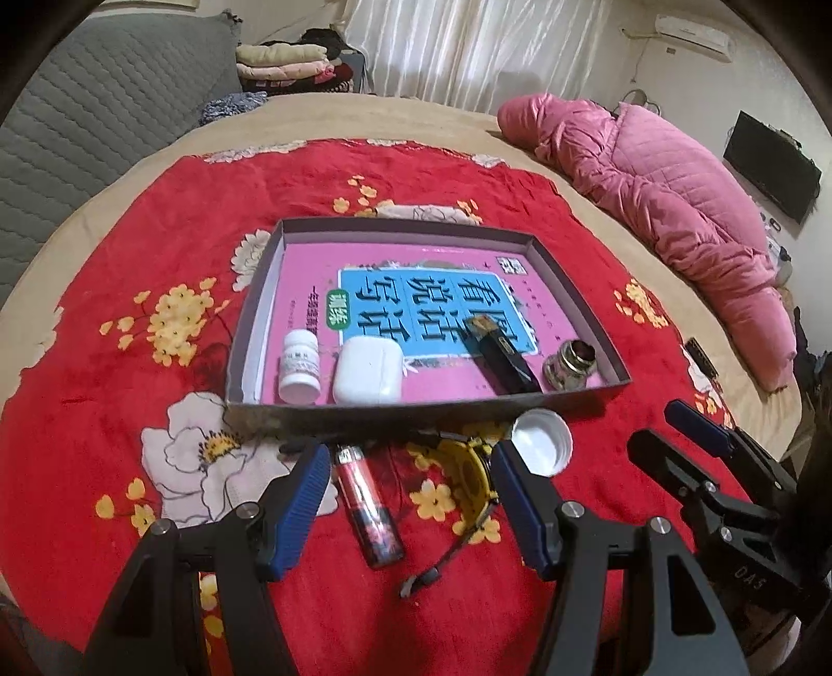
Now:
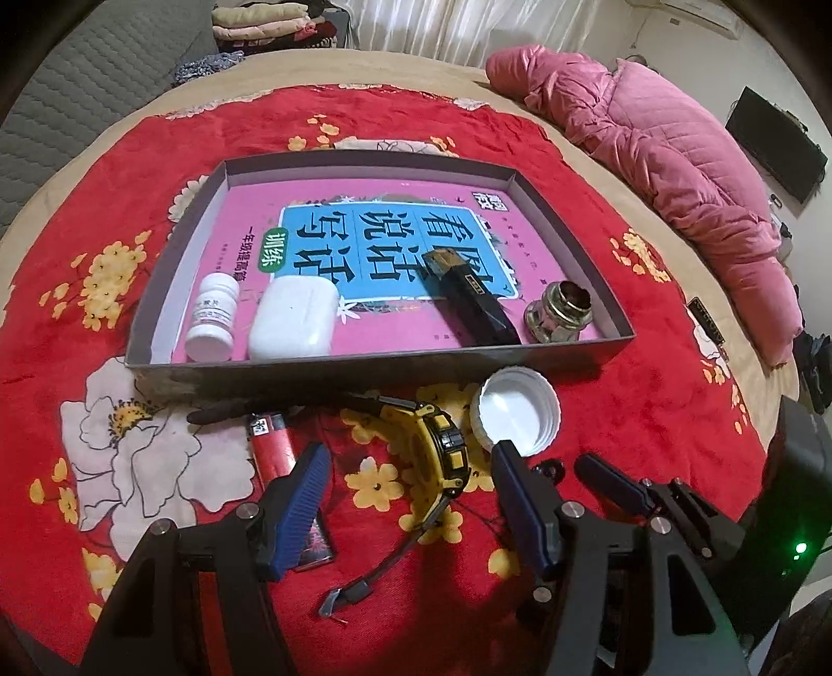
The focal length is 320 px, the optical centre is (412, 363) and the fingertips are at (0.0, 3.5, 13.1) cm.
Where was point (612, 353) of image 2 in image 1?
[613, 395]
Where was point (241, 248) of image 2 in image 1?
[308, 305]
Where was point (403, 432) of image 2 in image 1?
[454, 459]
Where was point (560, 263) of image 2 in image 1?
[571, 321]
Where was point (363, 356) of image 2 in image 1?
[425, 404]
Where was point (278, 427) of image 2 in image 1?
[358, 457]
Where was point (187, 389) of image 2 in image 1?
[276, 424]
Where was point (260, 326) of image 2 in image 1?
[344, 377]
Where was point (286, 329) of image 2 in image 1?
[366, 381]
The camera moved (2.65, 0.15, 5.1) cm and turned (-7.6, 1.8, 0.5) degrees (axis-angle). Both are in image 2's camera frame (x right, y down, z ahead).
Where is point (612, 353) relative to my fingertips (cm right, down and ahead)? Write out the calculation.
Match in image 1: (613, 395)
Lens distortion: too large to triangulate
Depth by eye ≈ 19.0 cm
Right of the camera ≈ 13.8 cm
Down from the camera ≈ -0.7 cm
From the fingertips = (right, down, depth) - fingertips = (13.8, -0.7, 19.0) - (0.0, 3.5, 13.1) = (13.8, -4.2, 5.9) cm
Would the fingertips close on that exact spot? no
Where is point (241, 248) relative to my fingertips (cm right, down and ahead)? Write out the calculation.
Match in image 1: (308, 305)
Lens distortion: too large to triangulate
Depth by eye ≈ 19.5 cm
Right of the camera ≈ -12.3 cm
Down from the camera ≈ -8.3 cm
From the fingertips = (right, down, depth) - fingertips = (-12.3, -8.3, 19.5) - (0.0, 3.5, 13.1) = (-12.3, -11.8, 6.4) cm
Would the fingertips close on that exact spot? no
